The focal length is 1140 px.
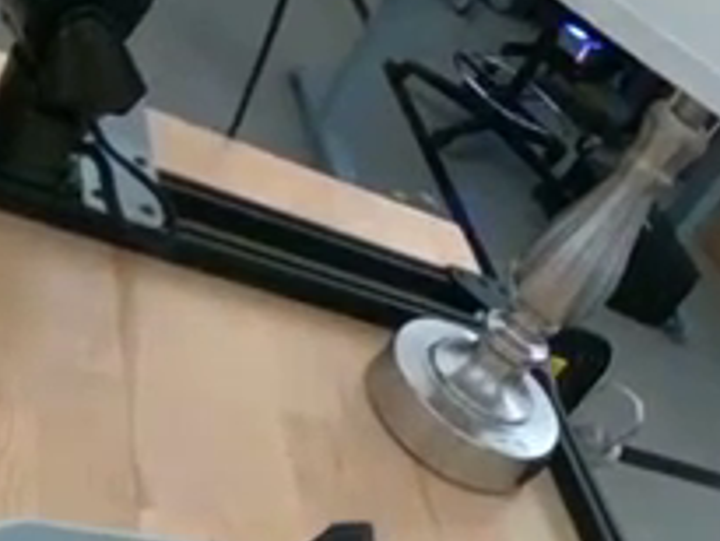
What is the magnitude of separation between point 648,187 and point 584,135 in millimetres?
3114

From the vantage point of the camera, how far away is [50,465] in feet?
1.728

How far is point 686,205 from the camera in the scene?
3.556m

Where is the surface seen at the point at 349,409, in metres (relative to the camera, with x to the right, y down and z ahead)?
(-0.005, 0.085, 0.681)

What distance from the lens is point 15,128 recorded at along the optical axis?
0.648 meters

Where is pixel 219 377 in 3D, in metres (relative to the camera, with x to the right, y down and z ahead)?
(-0.078, 0.062, 0.643)

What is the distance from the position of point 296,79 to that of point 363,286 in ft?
8.889

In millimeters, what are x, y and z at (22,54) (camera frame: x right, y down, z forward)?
(-179, -114, 635)

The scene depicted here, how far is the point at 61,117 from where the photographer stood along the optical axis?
2.143ft

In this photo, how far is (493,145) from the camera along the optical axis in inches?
146.96

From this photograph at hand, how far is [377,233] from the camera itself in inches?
34.51

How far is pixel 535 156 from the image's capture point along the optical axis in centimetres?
363.1

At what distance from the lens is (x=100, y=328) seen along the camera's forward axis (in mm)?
623

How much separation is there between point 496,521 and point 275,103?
2653 mm

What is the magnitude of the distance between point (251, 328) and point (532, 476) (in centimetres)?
19.9

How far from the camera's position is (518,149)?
3637 millimetres
